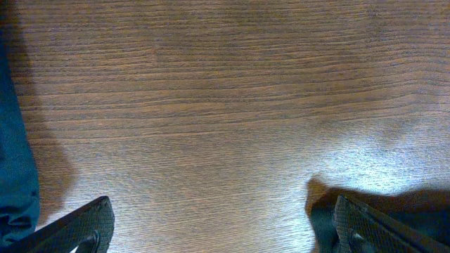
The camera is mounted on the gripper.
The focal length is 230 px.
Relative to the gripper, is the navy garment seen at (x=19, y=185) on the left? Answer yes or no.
Yes.
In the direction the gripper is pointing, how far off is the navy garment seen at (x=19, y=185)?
5 cm.
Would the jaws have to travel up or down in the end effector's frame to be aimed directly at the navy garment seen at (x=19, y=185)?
Down.
